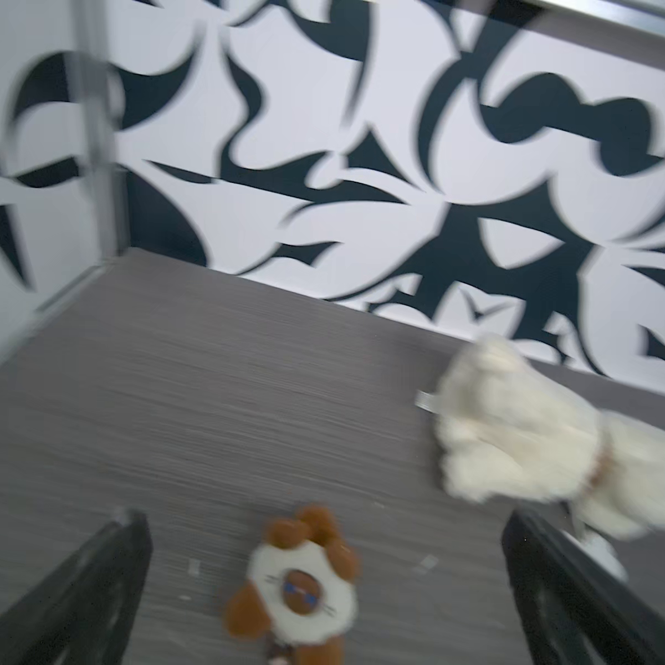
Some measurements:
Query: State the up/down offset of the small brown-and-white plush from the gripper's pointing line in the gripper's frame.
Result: 16.8 cm down
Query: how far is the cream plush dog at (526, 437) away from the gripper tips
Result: 31.9 cm
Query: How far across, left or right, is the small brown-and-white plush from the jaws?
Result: 1.4 cm to the left
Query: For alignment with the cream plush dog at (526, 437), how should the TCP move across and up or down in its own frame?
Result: 19.1 cm to the right, 16.0 cm down
